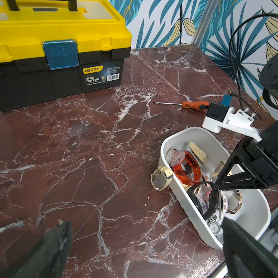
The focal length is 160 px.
> So is the cream-strapped watch @ column 161, row 176 left of the fingers, or right of them?
right
> After going 50 centimeters forward, am I still short of the cream-strapped watch @ column 161, row 176? (Y/N)
N
